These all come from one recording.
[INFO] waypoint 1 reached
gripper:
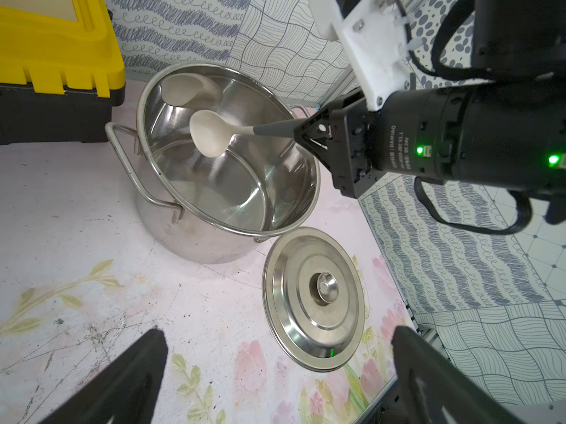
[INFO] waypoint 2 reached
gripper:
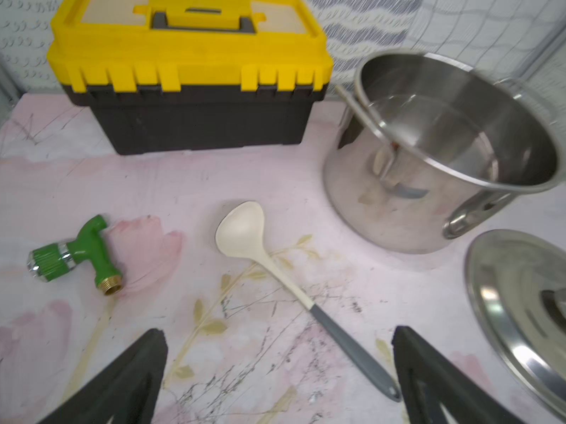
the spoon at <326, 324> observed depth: 304 mm.
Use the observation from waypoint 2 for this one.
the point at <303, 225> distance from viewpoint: 377 mm.
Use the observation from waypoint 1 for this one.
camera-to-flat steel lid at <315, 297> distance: 481 mm.
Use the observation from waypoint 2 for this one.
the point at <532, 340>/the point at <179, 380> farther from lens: The point at <532, 340>.
